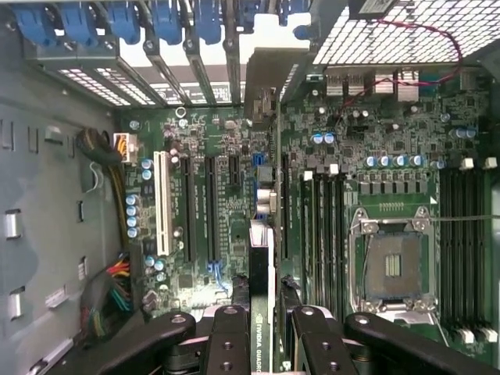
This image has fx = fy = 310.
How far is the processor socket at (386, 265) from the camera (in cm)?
28.1
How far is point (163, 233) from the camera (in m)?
0.25
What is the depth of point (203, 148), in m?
0.27
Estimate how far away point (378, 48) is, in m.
0.20
